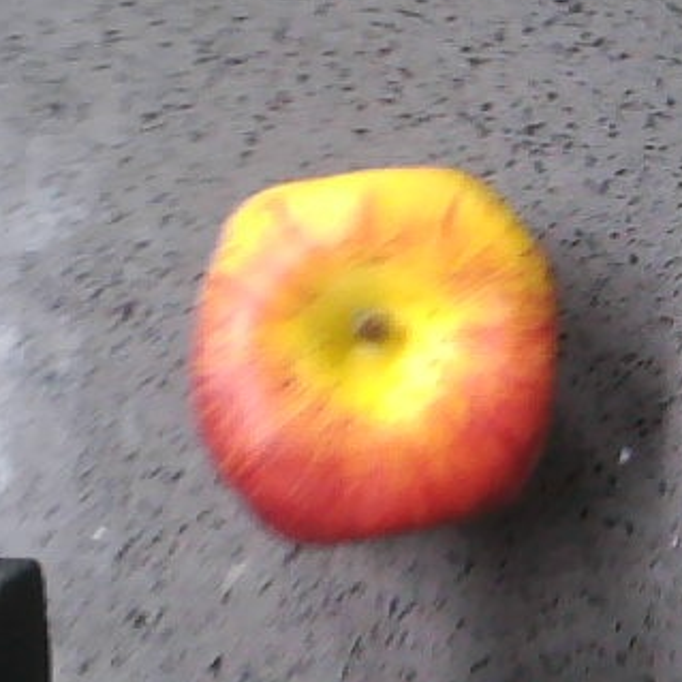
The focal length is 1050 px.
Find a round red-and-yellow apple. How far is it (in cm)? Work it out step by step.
Position in the image: (373, 362)
Opposite edges: (190, 370), (554, 337)
Size in pixels = √((554 - 190)² + (370 - 337)²) = 365 px
True size ≈ 6.3 cm
Depth = focal length · true size / size in pixels = 1050 · 6.3 / 365 = 18.1 cm
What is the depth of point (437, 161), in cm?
25.0
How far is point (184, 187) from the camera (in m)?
0.247
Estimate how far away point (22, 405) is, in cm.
23.8
